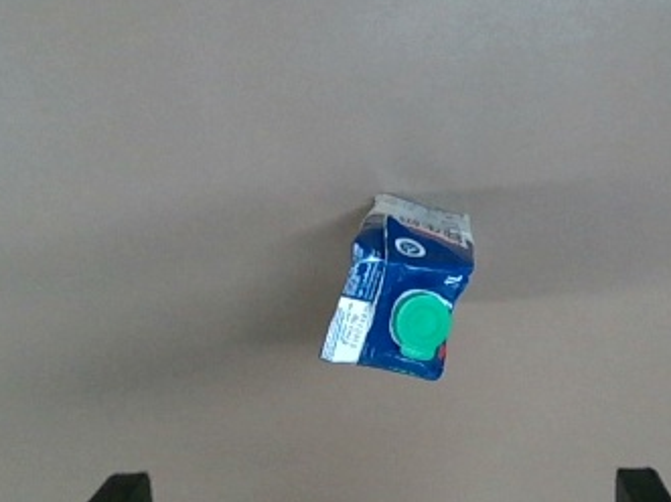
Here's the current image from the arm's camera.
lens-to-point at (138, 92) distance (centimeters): 61.8
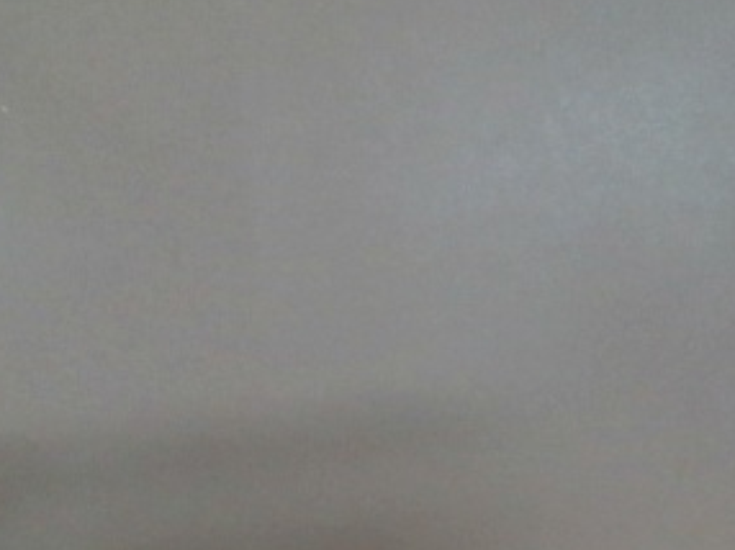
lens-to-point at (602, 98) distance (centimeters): 63.8
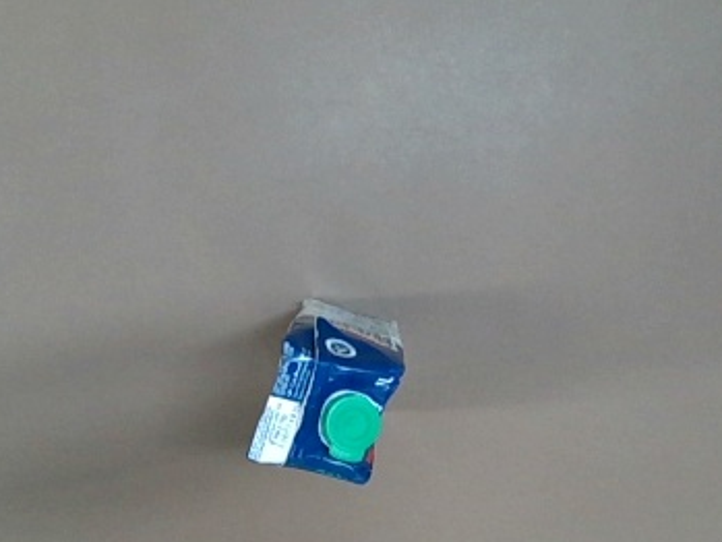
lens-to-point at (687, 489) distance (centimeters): 64.6
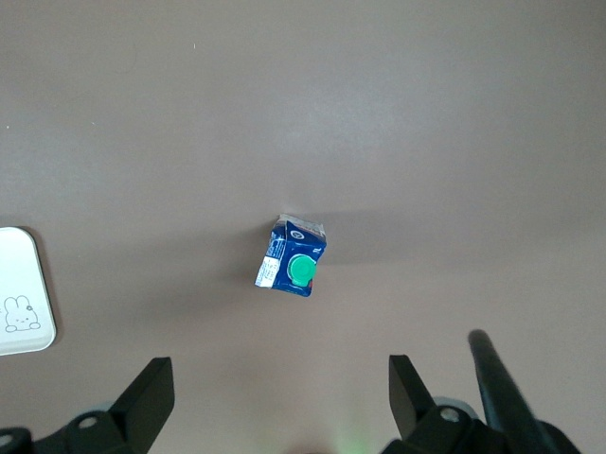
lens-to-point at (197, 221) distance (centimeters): 62.0
